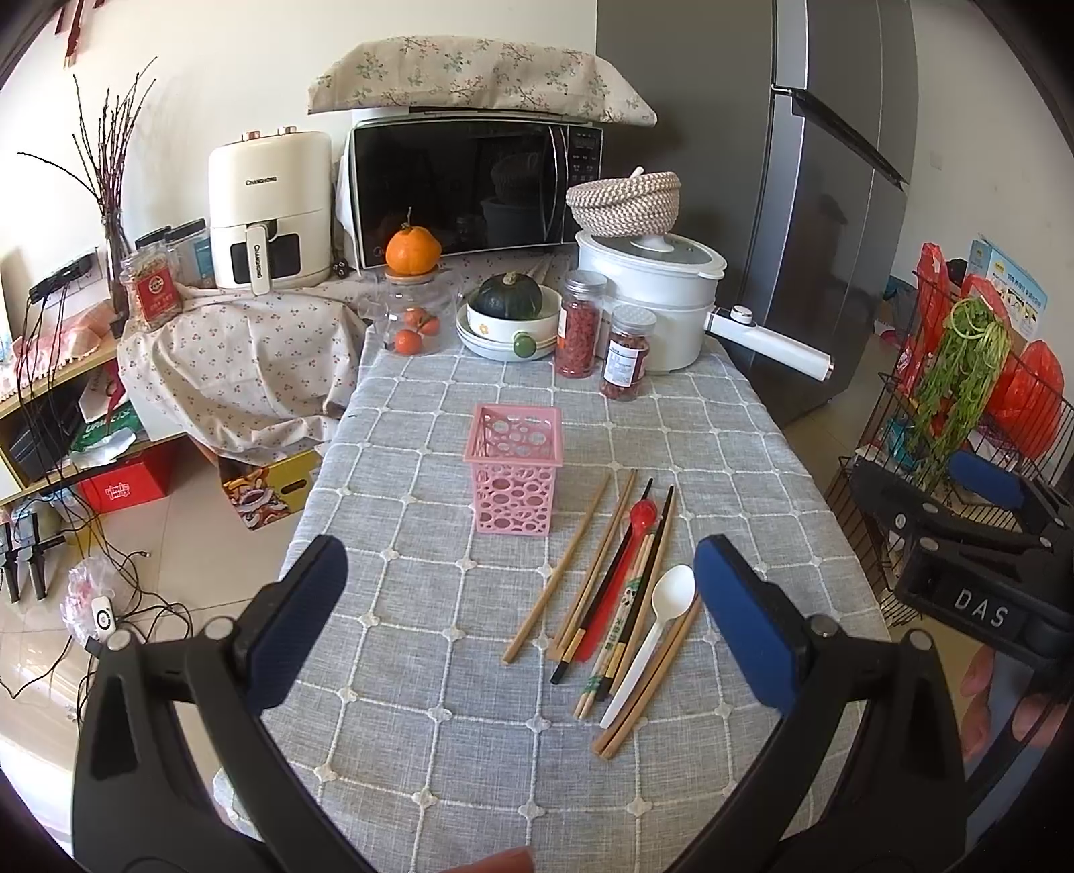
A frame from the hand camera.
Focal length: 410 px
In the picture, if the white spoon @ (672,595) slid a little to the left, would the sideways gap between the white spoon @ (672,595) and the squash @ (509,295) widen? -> no
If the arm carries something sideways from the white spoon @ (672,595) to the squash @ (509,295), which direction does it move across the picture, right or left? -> left
